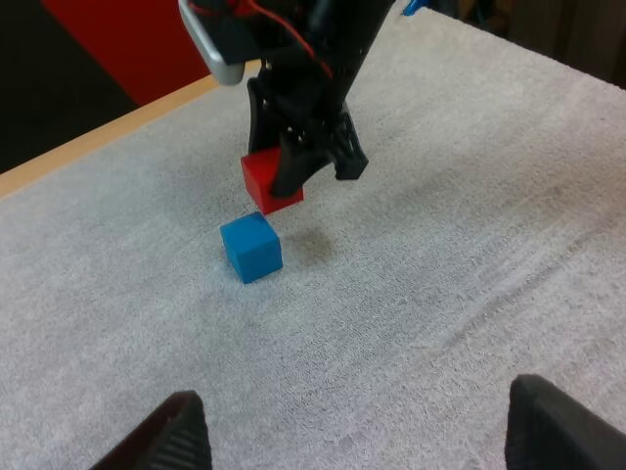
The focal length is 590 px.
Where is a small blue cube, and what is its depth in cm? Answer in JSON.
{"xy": [250, 240], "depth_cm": 48.5}
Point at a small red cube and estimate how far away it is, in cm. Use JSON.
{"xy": [259, 165], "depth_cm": 46.6}
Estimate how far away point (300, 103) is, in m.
0.399
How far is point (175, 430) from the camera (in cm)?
8.8
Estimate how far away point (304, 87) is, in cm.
39.6
